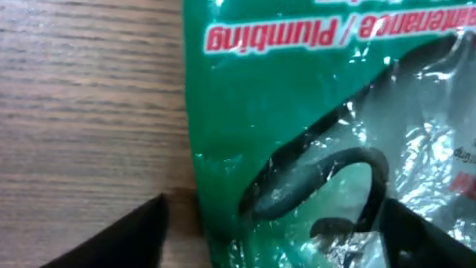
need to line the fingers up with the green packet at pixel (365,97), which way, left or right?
right
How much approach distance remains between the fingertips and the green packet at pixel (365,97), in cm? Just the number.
1.6
